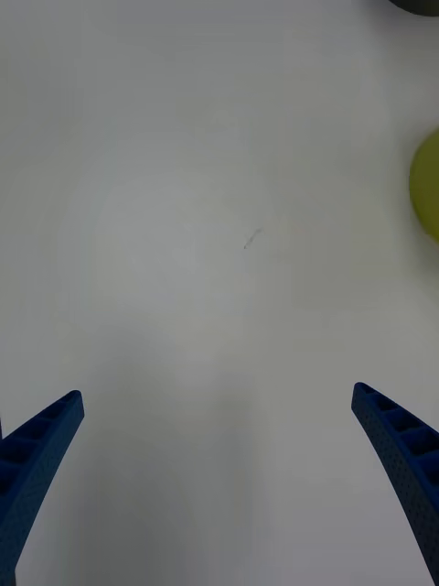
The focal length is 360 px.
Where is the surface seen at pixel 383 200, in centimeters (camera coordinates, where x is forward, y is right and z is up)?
(37.9, 17.8, 10.1)

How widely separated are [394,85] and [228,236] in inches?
10.38

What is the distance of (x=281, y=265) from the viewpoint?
35.1 cm

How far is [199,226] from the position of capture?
341mm

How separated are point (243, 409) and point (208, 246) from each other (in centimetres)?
15.4

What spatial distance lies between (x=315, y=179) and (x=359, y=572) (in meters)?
0.385

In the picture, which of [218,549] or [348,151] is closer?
[218,549]

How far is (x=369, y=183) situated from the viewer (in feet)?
1.240

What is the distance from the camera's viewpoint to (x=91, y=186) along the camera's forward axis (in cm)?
32.5

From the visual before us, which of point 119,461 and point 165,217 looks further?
point 165,217

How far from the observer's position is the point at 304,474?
13.08 inches

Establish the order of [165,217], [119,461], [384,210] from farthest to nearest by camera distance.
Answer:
[384,210]
[165,217]
[119,461]

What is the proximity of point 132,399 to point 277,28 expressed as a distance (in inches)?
16.03

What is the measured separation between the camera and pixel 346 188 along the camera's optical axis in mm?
373

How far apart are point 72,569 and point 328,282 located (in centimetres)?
33.6

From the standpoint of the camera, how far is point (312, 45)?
0.385m

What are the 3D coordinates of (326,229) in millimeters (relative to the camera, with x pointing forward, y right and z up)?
(364, 112, 67)

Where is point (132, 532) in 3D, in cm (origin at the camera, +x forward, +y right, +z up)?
(30.0, -7.1, -20.0)

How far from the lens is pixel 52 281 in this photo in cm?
31.4

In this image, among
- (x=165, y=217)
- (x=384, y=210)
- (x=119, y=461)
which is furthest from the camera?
(x=384, y=210)

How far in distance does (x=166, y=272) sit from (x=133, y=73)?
197 millimetres

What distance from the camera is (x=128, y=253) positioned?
0.326 meters
